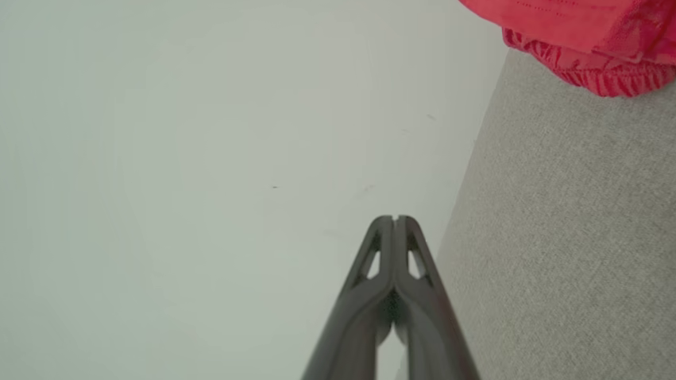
depth reading for the spot at pixel (21,281): 53.4 centimetres
camera range to the spot at pixel (50,230): 50.5 centimetres
distance from the spot at pixel (113,361) to the spot at pixel (48,66): 37.7 centimetres
closer to camera (the spot at pixel (113,361) vs the spot at pixel (11,148)): the spot at pixel (11,148)
the spot at pixel (20,286) range from camera: 53.7 centimetres
the spot at pixel (180,221) camera range: 48.8 centimetres
